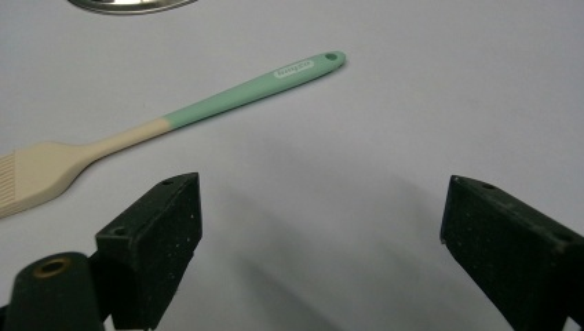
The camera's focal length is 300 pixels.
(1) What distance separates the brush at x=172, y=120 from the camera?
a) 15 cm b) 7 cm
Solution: a) 15 cm
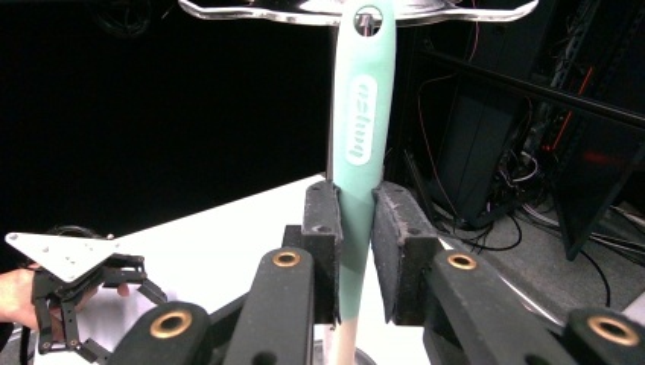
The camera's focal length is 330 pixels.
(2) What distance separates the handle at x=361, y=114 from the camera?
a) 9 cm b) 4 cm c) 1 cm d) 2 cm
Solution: a) 9 cm
